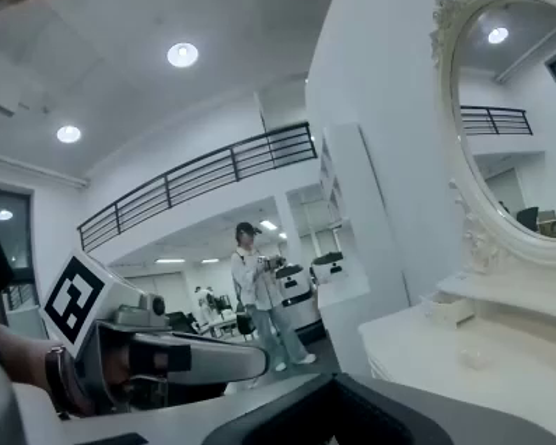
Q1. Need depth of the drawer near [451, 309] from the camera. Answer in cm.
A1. Maybe 38.5 cm.

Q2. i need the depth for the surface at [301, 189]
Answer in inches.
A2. Somewhere near 147.6 in.

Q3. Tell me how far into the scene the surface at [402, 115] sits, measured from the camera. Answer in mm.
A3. Depth: 785 mm.

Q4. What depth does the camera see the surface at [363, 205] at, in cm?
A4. Roughly 128.5 cm.

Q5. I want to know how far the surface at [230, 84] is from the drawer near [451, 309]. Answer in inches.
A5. Somewhere around 184.3 in.

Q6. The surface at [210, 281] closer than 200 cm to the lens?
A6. no

